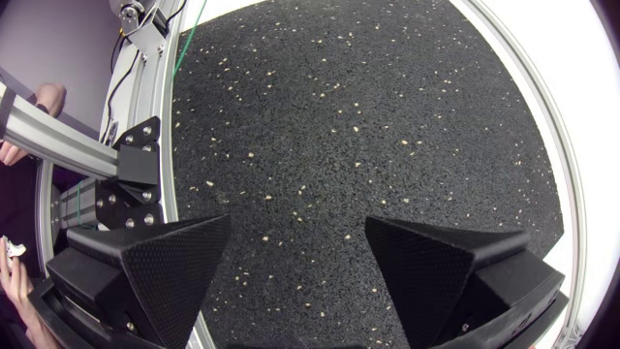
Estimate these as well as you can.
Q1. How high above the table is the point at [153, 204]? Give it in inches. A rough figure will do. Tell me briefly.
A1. Its height is 1 in.

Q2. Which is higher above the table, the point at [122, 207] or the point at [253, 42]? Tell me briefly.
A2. The point at [122, 207] is higher.

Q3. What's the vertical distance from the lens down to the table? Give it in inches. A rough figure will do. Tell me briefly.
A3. The camera is at 9 in.

